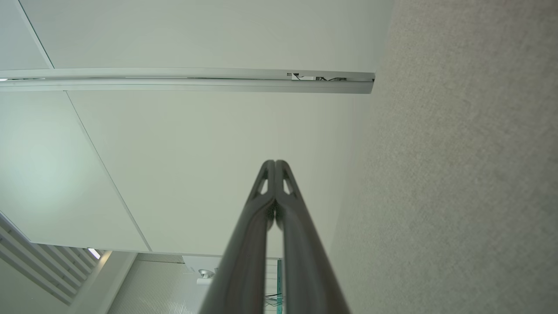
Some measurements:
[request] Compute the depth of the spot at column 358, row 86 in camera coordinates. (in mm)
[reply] approximately 643 mm
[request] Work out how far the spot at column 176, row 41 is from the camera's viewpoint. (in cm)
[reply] approximately 59.3 cm
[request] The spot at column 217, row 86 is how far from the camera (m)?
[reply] approximately 0.651 m
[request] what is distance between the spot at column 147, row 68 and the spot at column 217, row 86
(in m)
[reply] approximately 0.214 m
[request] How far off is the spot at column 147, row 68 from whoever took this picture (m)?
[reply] approximately 0.633 m
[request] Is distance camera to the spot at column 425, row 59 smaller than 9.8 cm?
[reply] no
